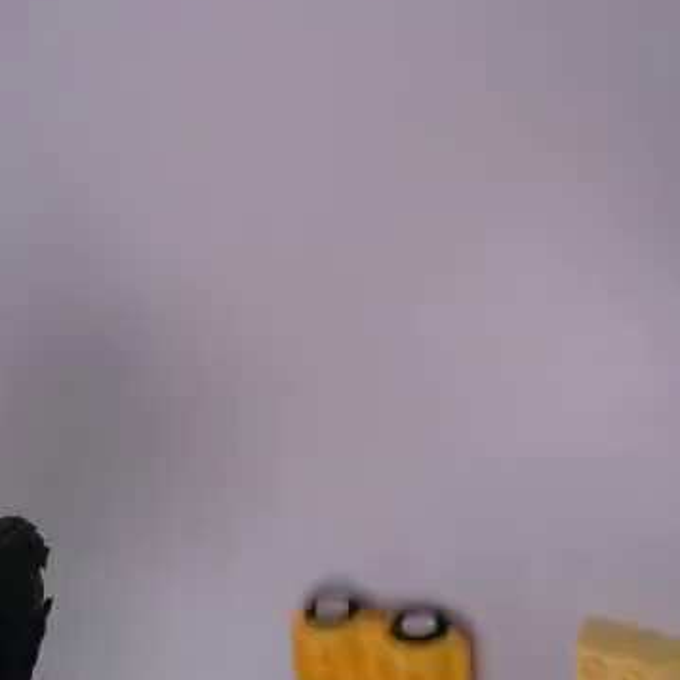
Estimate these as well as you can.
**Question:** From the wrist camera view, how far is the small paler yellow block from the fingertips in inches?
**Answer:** 10.6 inches.

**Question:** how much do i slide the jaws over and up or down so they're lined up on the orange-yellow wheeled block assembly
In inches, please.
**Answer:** Left: 0.4 inches, down: 10.0 inches.

